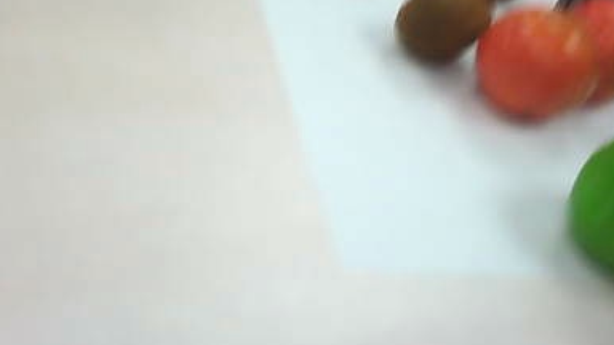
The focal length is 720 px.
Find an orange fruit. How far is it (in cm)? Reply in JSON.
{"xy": [534, 55], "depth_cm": 45.2}
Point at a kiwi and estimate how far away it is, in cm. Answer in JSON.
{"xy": [443, 18], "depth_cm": 49.2}
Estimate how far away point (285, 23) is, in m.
0.52
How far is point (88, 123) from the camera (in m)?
0.38
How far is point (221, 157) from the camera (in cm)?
38.3
